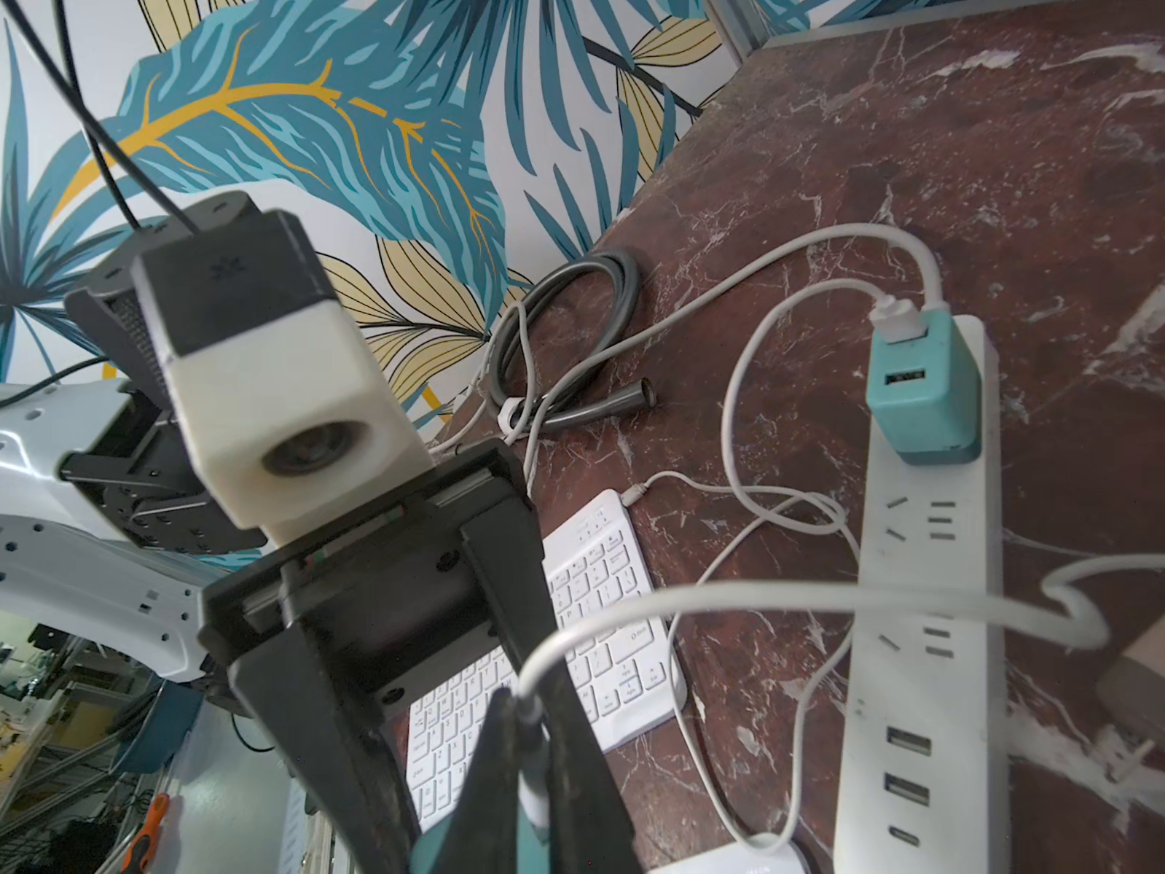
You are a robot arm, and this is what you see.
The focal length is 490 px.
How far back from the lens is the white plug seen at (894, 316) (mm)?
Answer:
181 mm
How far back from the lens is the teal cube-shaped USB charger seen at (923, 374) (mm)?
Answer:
180 mm
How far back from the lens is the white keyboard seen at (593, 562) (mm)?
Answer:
346 mm
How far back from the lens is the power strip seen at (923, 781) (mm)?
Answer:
162 mm
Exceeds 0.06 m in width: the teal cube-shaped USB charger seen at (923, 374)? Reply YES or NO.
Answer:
NO
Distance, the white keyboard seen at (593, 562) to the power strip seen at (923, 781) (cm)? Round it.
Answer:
20 cm
